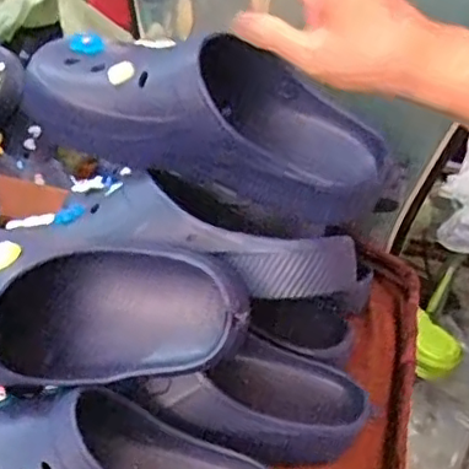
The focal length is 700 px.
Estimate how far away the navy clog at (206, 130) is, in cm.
50.4
